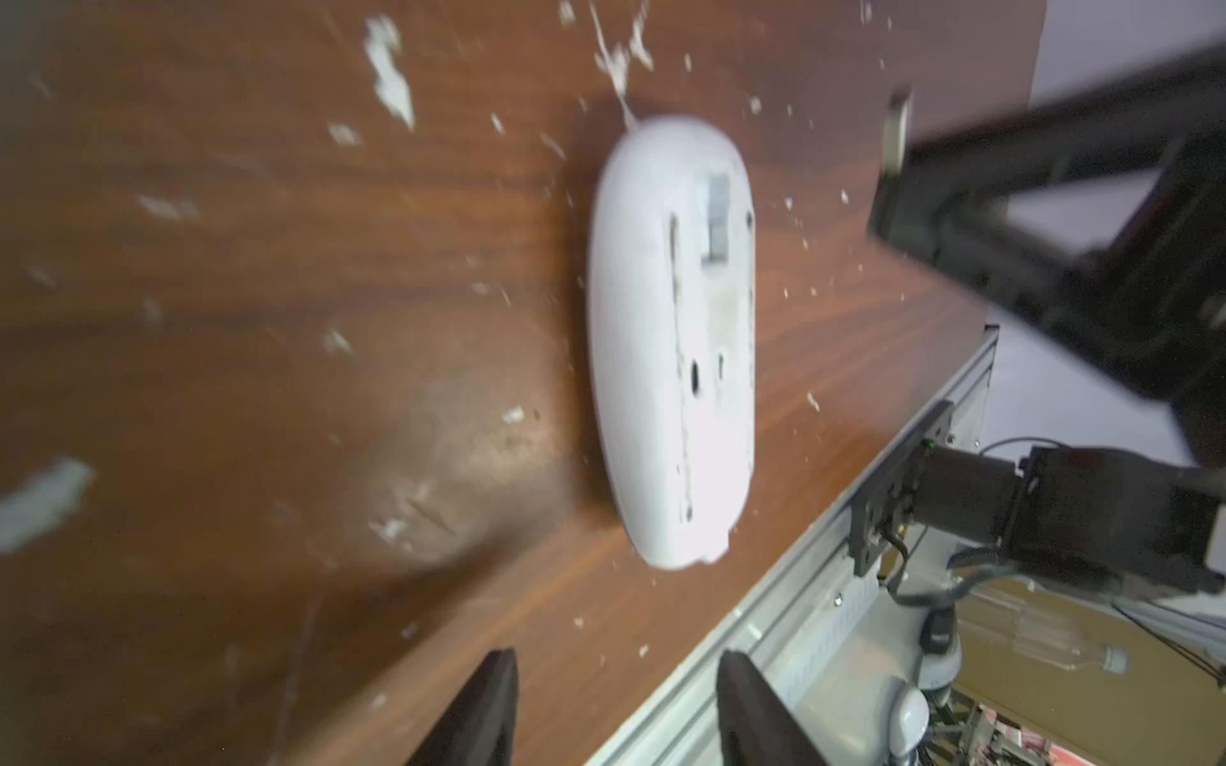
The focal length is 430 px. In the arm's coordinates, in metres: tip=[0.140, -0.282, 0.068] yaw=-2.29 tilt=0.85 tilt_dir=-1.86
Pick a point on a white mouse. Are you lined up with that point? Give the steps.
White mouse: pixel (670, 259)
Spot straight below the gripper: (502, 570)
Offset right in the image ≈ 0.029 m
Offset up in the image ≈ 0.081 m
Image right, in the arm's axes = (cos(yaw), sin(yaw)) = (cos(-2.29), sin(-2.29)) = (-0.659, -0.752)
Image up, in the arm's axes = (-sin(yaw), cos(yaw)) = (0.752, -0.659)
Move = offset right × image right + offset up × image up = 0.029 × (-0.659, -0.752) + 0.081 × (0.752, -0.659) = (0.042, -0.075) m
Target = tip + move = (0.140, -0.282) + (0.042, -0.075) = (0.182, -0.357) m
Length of the move = √(0.042² + (-0.075)²) = 0.086 m
Lined up (within 0.02 m)? 0.086 ≥ 0.02, so no
